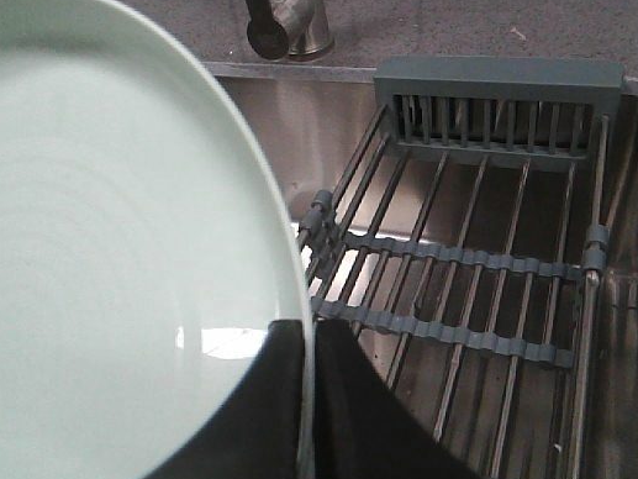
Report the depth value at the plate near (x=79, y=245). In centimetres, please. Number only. 15.5
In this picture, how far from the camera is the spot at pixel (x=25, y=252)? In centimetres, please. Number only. 15.8
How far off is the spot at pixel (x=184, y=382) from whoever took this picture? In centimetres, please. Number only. 14.5
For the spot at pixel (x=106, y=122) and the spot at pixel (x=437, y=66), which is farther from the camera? spot at pixel (x=437, y=66)
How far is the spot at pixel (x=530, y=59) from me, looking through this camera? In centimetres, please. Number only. 44.4
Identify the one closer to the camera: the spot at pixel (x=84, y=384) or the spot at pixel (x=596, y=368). spot at pixel (x=84, y=384)
